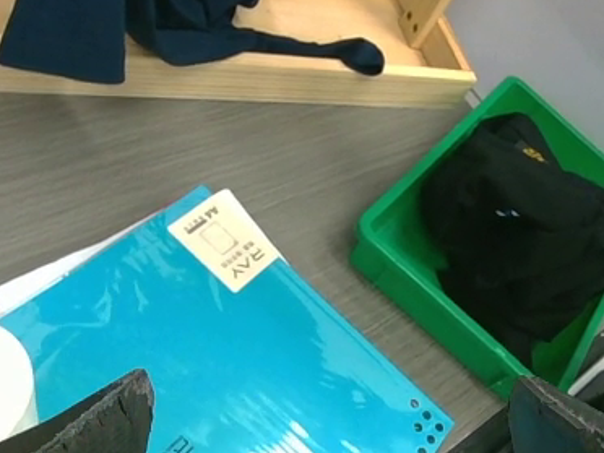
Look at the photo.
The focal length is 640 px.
<question>To grab the navy garment located at [78, 20], do I steer left or right? Reply in plain English.</question>
<answer>Left for the navy garment located at [78, 20].</answer>
<question>I need the approach-axis distance from the fingertips to the navy garment located at [78, 20]. Give it in centimetres. Reply in plain English.</question>
<answer>Roughly 31 cm.</answer>
